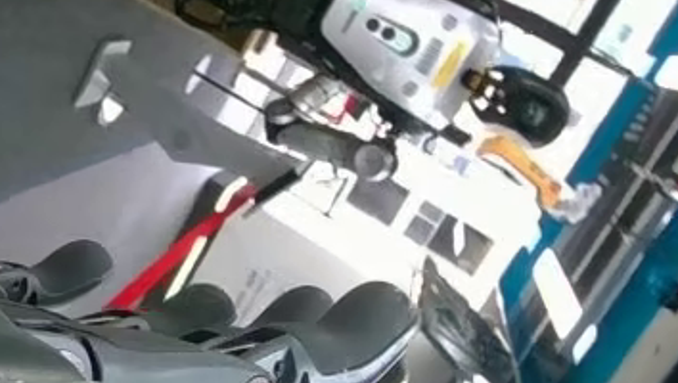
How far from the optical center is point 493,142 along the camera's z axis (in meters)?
1.988

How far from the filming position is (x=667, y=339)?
4476 mm

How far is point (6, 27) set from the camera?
2.620 m

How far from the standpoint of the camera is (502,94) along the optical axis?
2.109m

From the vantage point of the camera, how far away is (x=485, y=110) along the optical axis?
2.125m

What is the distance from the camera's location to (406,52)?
77.91 inches

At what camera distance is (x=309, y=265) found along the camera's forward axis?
7660 mm

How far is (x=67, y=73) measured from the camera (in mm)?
3310

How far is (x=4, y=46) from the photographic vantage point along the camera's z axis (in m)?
2.679
